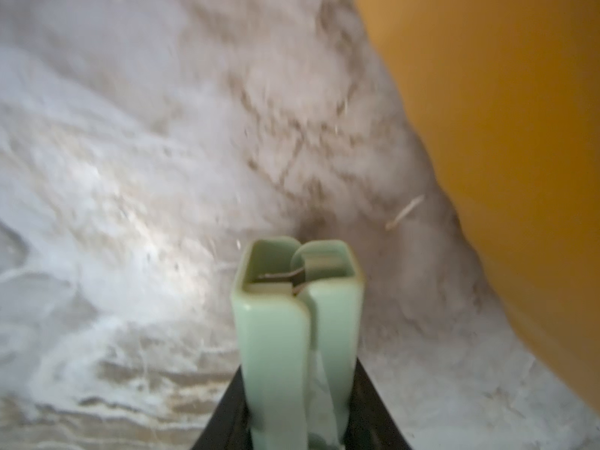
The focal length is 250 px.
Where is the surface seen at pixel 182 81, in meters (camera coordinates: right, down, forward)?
(-0.036, -0.041, 0.078)

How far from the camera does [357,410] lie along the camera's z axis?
0.229 feet

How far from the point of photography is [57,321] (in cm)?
9.5

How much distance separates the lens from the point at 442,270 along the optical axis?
109mm

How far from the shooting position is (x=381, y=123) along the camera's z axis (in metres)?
0.088

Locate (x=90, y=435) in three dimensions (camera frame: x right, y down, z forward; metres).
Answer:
(-0.093, 0.087, 0.113)

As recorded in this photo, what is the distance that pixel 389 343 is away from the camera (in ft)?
0.386

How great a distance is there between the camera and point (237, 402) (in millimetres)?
70

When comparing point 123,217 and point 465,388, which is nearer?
point 123,217

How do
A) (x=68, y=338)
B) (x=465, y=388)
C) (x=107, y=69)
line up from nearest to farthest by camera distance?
1. (x=107, y=69)
2. (x=68, y=338)
3. (x=465, y=388)

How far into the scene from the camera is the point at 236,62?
7.8 centimetres

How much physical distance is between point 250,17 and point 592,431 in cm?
28.1

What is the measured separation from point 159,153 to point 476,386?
180 millimetres

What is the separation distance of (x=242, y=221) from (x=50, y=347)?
8.8cm

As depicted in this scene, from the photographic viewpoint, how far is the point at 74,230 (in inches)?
3.40

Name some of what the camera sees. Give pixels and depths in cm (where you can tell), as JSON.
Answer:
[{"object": "tabletop", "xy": [102, 195], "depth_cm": 8.4}, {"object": "folded mint green plier", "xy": [289, 311]}, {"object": "storage box", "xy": [531, 155]}]

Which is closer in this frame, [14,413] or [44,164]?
[44,164]

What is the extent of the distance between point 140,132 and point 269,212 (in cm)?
4.7
